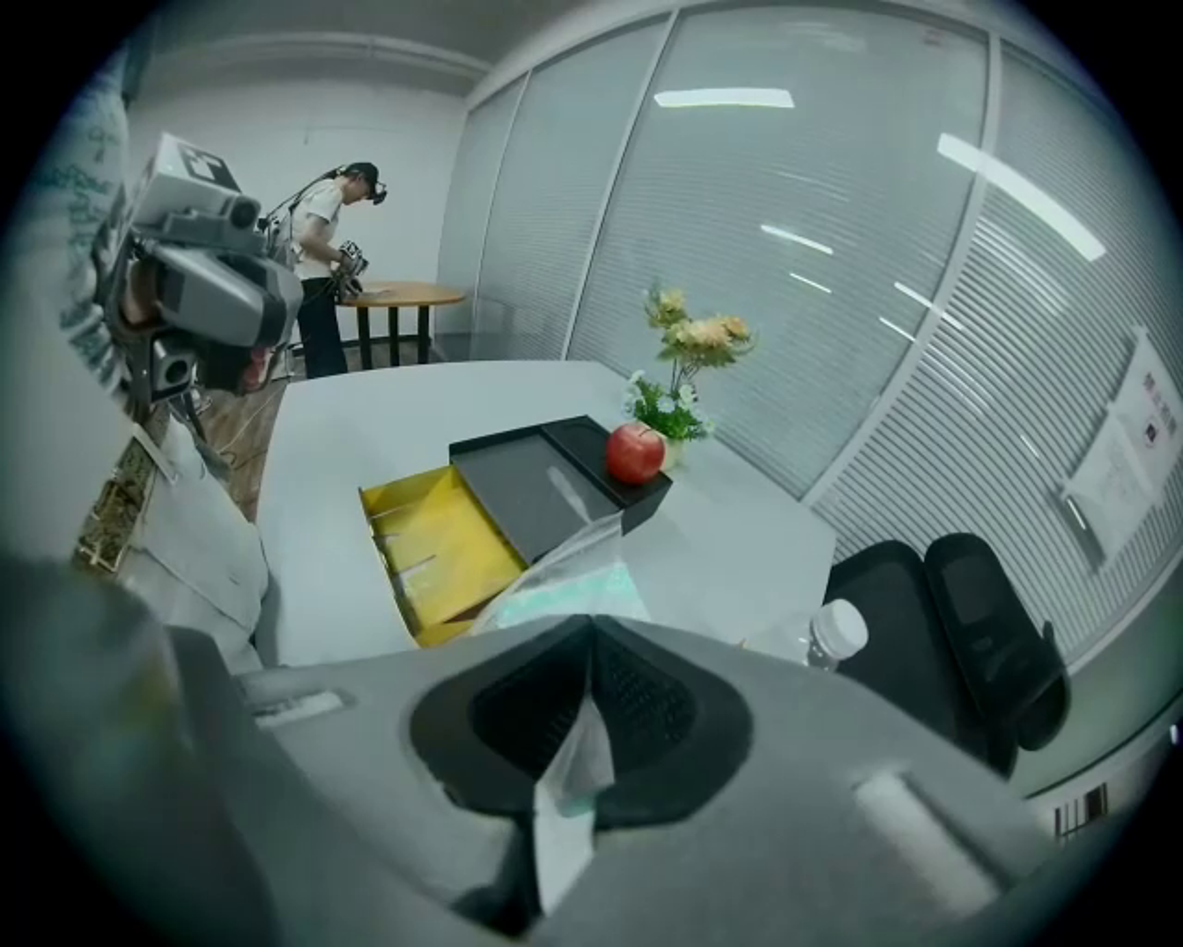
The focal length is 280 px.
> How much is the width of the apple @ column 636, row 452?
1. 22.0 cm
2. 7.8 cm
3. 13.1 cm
2
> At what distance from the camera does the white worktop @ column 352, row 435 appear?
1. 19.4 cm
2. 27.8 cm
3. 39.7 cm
3
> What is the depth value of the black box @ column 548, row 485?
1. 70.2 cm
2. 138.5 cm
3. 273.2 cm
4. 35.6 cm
4
